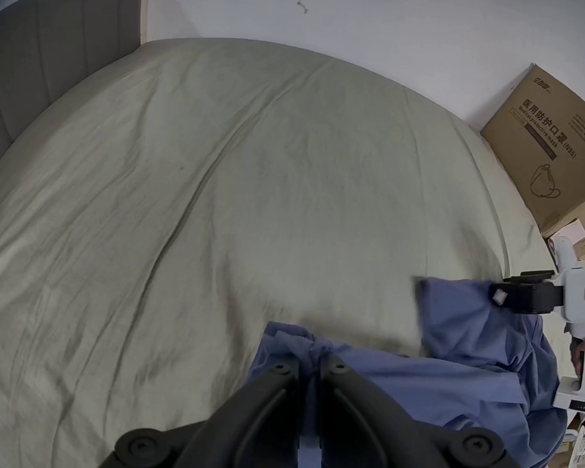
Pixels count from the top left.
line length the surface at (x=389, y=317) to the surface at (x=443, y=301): 70 mm
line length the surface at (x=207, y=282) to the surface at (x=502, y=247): 466 mm
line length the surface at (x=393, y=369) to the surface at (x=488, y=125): 1204 mm
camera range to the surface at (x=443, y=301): 196 mm
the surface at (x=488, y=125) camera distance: 739 mm
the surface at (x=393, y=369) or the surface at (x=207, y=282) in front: The surface at (x=393, y=369)
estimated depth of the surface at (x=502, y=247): 300 mm
